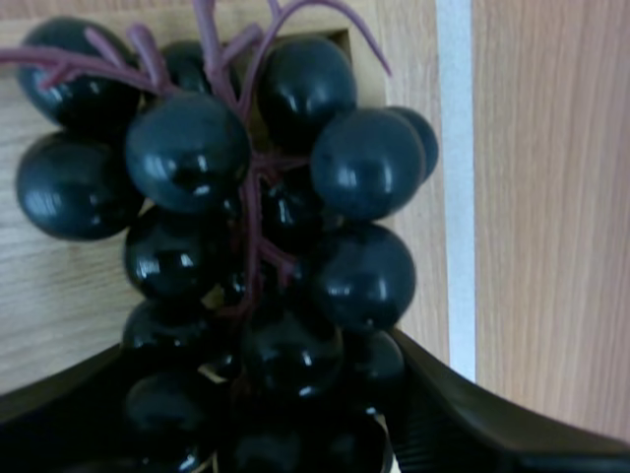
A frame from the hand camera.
1. Given the spot at pixel [309, 261] and the spot at pixel [381, 71], return the one closer to the camera. Format: JSON
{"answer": "spot at pixel [309, 261]"}
2. closer one? the spot at pixel [167, 142] / the spot at pixel [609, 378]
Format: JSON
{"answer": "spot at pixel [167, 142]"}
3. How far is the spot at pixel [309, 261] located from the spot at pixel [381, 71] in cm? Format: JSON
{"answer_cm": 5.5}
4. What's the camera's distance to the spot at pixel [195, 49] in cm? Format: JSON
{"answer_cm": 7.3}
5. What is the distance between the camera and the spot at pixel [383, 264] in cm? Format: JSON
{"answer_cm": 6.8}
